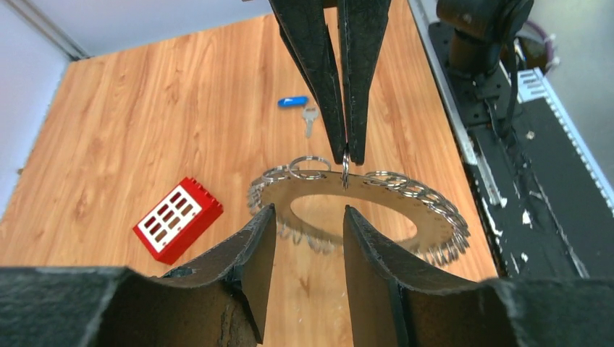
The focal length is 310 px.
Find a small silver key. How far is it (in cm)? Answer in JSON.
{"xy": [310, 111], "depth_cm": 46.6}
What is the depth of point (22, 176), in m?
0.538
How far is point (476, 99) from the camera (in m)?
0.408
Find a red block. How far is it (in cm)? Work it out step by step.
Location: (188, 210)
Endpoints: (148, 250), (207, 191)
Size in pixels = sqrt((207 - 148)^2 + (250 - 191)^2) = 83 px
Physical size: about 9.9 cm
Depth = focal length * physical size / size in pixels = 310 * 9.9 / 83 = 37.0 cm
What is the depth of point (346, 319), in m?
0.329
